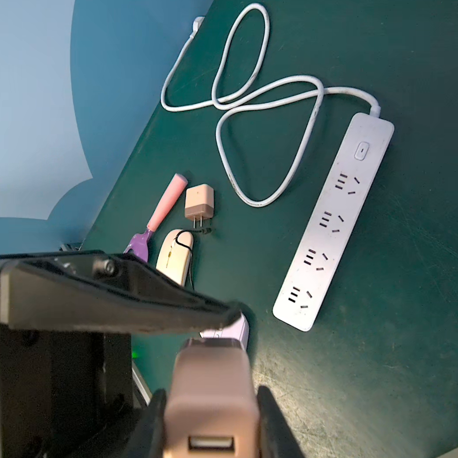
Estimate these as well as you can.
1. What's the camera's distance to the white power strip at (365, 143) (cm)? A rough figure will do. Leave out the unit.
32
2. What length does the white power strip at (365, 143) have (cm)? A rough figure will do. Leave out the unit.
23
